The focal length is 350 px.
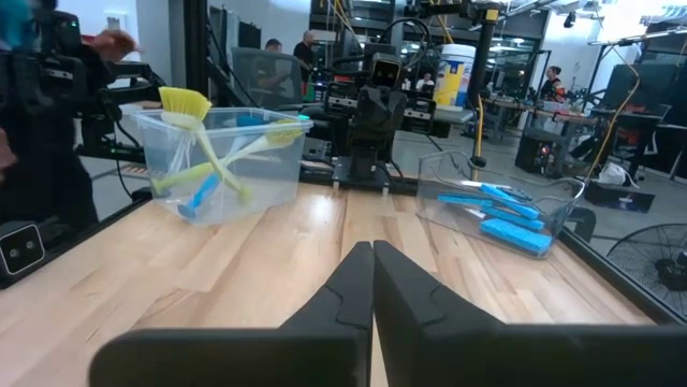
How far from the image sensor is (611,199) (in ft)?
12.059

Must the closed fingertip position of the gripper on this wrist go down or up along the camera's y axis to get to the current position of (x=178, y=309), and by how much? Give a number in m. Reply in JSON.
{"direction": "down", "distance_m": 0.096}

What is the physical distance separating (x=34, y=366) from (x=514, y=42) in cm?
649.0

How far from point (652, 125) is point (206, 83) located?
15.522 ft

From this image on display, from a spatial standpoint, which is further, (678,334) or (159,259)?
(159,259)

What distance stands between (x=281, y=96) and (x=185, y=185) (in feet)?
4.973

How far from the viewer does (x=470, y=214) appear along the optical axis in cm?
66.2

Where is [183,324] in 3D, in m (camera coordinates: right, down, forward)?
(-0.150, 0.123, 0.331)

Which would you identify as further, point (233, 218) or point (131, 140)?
point (131, 140)

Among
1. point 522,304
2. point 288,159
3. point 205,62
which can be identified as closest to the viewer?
point 522,304

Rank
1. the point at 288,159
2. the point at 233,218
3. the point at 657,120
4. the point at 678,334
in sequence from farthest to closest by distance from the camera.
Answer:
the point at 657,120 > the point at 288,159 > the point at 233,218 > the point at 678,334

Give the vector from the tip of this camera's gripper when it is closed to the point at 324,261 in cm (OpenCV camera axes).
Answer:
(-3.1, 7.0, 35.7)

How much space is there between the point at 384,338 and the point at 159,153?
0.512 metres

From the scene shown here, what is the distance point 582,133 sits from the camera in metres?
4.463

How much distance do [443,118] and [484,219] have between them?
460 mm

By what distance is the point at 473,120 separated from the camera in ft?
4.055

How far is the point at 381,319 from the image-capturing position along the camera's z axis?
0.089 m

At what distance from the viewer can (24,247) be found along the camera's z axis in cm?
36.4

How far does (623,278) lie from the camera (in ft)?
1.575

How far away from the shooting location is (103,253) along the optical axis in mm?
430

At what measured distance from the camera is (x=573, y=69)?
5097mm

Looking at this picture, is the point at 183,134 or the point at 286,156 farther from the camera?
the point at 286,156

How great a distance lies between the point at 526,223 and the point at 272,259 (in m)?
0.446

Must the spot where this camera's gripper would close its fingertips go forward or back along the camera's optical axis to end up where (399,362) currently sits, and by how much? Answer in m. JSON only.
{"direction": "back", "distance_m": 0.035}

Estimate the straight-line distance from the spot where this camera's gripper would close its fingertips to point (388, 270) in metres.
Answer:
0.026

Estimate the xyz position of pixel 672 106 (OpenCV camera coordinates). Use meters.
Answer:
(3.823, -1.017, 3.970)

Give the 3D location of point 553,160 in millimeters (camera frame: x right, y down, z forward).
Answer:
(2852, -465, 4621)
